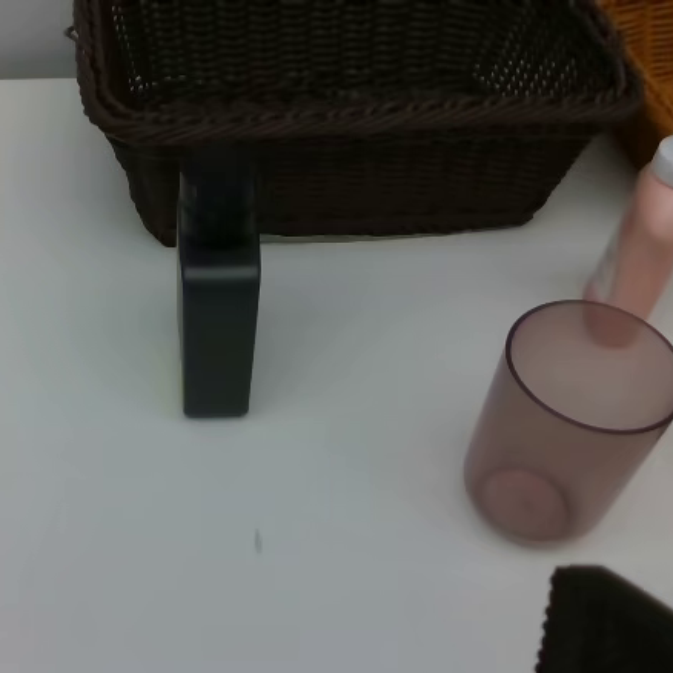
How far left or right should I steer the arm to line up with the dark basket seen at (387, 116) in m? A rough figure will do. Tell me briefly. Looks like 0.09 metres right.
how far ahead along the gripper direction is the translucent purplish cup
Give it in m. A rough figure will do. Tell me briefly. Around 0.27 metres forward.
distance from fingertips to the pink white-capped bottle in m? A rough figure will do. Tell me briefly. About 0.41 metres from the pink white-capped bottle.
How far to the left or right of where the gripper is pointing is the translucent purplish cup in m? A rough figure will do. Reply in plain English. 0.16 metres right to line up with the translucent purplish cup.
